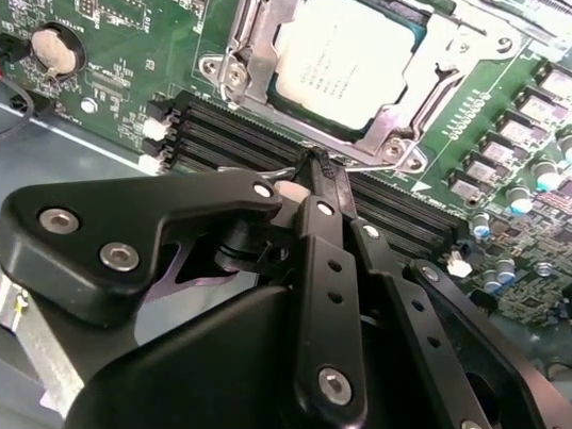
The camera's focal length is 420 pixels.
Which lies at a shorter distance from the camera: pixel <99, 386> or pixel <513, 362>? Pixel <99, 386>.
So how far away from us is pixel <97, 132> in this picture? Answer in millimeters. 214 mm.
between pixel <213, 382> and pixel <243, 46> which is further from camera Pixel <243, 46>.
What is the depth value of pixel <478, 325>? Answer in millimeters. 108 mm.
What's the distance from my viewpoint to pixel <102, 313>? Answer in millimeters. 71 mm.
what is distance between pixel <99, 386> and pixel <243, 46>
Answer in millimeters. 134 mm.
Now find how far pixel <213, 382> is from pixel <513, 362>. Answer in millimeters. 73 mm.
